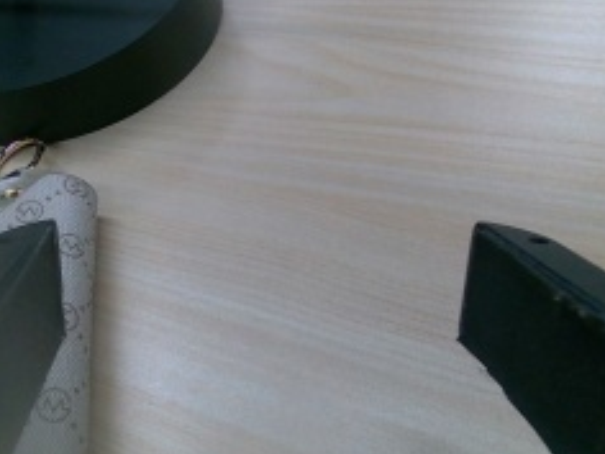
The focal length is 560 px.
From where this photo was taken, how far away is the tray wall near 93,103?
20.8 centimeters
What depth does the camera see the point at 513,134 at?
20.1 centimeters
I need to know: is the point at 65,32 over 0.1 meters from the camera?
Yes
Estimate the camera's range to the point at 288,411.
15.1 centimeters
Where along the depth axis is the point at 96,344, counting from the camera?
16.4 centimeters
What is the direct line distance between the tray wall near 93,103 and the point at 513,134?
15.3 centimeters
